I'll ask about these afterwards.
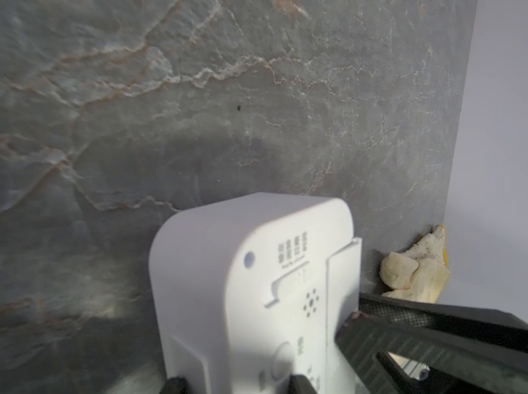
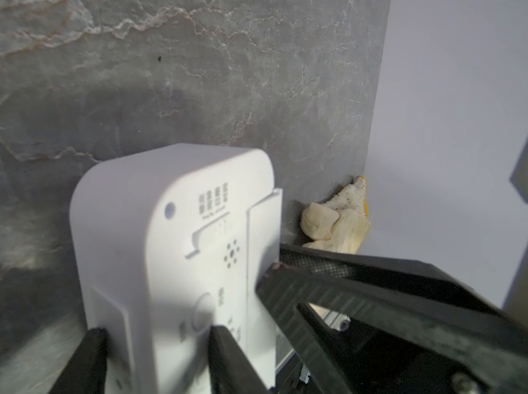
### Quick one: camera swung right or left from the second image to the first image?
Left.

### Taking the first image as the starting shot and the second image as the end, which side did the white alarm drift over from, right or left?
Right.

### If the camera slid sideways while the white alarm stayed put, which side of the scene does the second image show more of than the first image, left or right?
Right.

